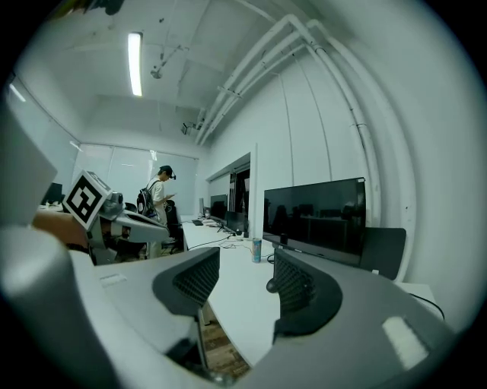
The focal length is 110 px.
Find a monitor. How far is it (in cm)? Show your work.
Position in the image: (218, 206)
Endpoints: (218, 195), (218, 219)
Span in the image = 219 − 195 = 24 px
True span ≈ 32.2 cm
Depth = focal length × true span ÷ span in the image = 110 × 32.2 ÷ 24 = 147.6 cm
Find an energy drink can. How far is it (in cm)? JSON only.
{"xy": [256, 242], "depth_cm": 63.5}
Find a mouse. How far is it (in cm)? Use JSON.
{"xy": [271, 286], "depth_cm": 37.2}
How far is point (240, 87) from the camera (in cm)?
132.8
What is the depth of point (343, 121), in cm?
54.5
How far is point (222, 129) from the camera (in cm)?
249.2
